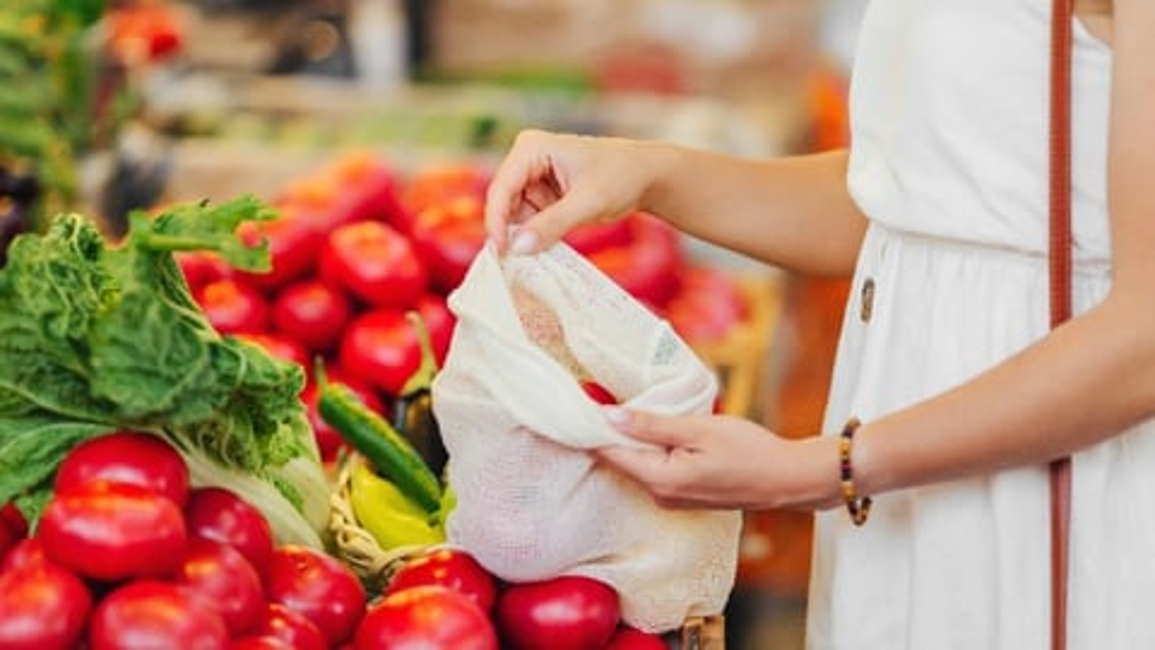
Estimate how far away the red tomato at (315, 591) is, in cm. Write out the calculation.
Edges: (274, 552), (359, 622)
Real size ≈ 6.0 cm
Size in the image = sqrt((359 - 274)^2 + (622 - 552)^2) = 110 px
Focal length ≈ 2580 px
Depth = focal length * real size / size in the image = 2580 * 6.0 / 110 = 140.7 cm
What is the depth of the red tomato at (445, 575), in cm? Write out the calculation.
Edges: (394, 571), (497, 592)
Real size ≈ 6.0 cm
Size in the image = sqrt((497 - 394)^2 + (592 - 571)^2) = 105 px
Depth = focal length * real size / size in the image = 2580 * 6.0 / 105 = 147.4 cm
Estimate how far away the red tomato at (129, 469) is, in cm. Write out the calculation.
Edges: (56, 471), (190, 485)
Real size ≈ 6.9 cm
Size in the image = sqrt((190 - 56)^2 + (485 - 471)^2) = 135 px
Depth = focal length * real size / size in the image = 2580 * 6.9 / 135 = 131.9 cm
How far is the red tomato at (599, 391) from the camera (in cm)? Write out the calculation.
Edges: (582, 381), (613, 405)
Real size ≈ 2.2 cm
Size in the image = sqrt((613 - 582)^2 + (405 - 381)^2) = 39 px
Depth = focal length * real size / size in the image = 2580 * 2.2 / 39 = 145.5 cm
